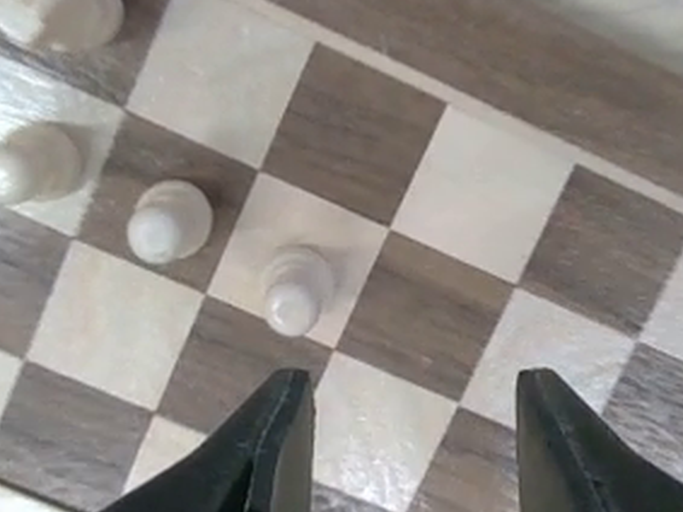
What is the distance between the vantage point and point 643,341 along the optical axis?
232mm

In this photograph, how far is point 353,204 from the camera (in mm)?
228

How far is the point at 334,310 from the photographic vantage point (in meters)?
0.232

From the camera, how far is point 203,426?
0.237 meters

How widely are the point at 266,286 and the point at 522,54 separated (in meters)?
0.074

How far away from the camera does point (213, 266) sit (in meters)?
0.231

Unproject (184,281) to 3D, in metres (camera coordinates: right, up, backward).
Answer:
(-0.034, -0.006, -0.232)

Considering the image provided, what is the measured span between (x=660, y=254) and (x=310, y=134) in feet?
0.267

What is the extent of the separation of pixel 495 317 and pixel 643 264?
3.5 centimetres

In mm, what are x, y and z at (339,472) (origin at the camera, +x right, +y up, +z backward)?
(0, -49, -239)

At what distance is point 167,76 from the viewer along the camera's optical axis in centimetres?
22.4

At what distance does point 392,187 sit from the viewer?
227 mm

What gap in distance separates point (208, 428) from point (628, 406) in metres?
0.095

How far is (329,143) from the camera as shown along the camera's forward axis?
8.88 inches

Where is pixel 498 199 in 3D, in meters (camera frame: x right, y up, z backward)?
(0.034, 0.012, -0.227)

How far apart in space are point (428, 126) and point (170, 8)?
5.9cm

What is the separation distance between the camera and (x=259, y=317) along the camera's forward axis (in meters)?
0.233
